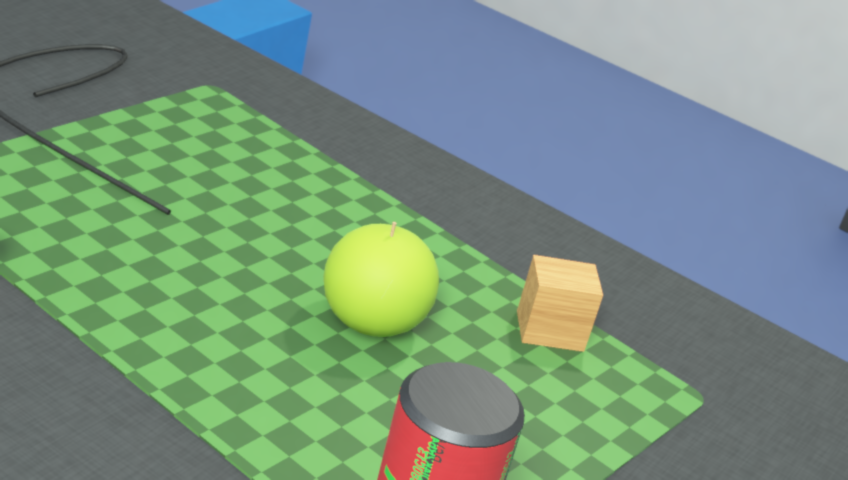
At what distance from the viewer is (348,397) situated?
0.892 meters

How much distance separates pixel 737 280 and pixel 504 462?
6.808 ft

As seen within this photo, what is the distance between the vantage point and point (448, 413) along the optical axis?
2.305 ft

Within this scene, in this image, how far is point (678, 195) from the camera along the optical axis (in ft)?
9.695

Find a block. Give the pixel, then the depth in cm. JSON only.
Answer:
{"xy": [559, 303], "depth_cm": 96.7}

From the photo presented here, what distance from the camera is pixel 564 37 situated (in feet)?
11.577

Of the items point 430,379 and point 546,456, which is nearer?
point 430,379

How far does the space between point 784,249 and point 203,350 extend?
7.019ft

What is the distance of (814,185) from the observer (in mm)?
3133

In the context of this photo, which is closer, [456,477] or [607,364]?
[456,477]

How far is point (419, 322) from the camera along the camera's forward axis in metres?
0.941

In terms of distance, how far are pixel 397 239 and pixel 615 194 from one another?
6.624 feet

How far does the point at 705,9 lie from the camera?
329.2 centimetres

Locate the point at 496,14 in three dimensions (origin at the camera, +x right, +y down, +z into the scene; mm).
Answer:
(186, -580, 3591)

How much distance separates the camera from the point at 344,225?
1065mm

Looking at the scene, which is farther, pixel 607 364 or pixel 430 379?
pixel 607 364

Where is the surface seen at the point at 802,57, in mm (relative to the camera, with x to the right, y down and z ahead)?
(867, -418, 3201)

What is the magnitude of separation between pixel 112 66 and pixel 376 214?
0.931ft
